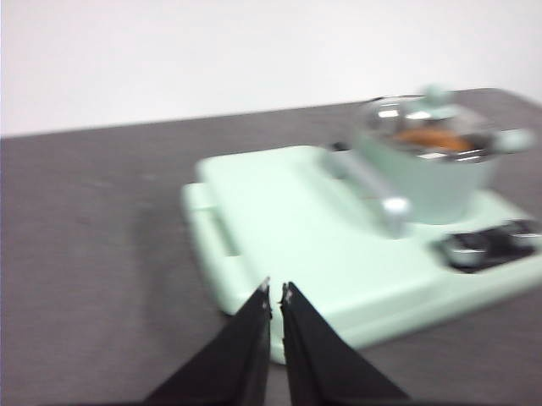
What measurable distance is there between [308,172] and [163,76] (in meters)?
0.405

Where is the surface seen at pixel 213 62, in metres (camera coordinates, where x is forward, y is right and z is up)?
(0.722, -0.119, 0.265)

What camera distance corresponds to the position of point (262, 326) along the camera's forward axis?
3.72 inches

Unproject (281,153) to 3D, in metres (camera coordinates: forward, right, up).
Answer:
(0.478, 0.005, 0.062)

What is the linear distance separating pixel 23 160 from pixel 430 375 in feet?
2.058

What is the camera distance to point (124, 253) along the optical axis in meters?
0.446

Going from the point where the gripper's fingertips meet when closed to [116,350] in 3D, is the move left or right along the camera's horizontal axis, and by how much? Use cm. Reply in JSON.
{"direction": "left", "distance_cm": 14.5}

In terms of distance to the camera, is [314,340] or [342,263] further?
[342,263]

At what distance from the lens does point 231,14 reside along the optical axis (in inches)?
27.15

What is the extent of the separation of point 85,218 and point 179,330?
22.1 cm

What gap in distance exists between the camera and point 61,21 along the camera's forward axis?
59.7cm

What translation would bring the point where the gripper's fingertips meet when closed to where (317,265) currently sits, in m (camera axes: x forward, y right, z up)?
(0.201, 0.032, -0.023)

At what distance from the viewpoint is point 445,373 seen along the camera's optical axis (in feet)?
1.130

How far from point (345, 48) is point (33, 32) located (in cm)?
56.9

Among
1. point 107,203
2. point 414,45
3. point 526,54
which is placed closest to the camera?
point 107,203

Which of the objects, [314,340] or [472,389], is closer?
[314,340]

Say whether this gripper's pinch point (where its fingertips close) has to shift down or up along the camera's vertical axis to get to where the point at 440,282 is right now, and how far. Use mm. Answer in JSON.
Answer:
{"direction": "down", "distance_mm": 37}

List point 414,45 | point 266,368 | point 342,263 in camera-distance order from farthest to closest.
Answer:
point 414,45
point 342,263
point 266,368

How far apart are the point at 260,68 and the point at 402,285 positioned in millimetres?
579

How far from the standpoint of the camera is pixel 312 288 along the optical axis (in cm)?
30.4

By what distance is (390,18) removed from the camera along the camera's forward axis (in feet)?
2.694

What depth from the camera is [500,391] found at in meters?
0.332

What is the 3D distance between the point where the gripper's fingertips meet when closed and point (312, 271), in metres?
0.198

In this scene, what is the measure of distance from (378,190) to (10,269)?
395 mm

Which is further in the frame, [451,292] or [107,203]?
[107,203]

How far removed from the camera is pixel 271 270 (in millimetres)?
316

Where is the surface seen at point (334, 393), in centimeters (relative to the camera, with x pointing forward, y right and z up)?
(6.8, 1.0, -3.3)
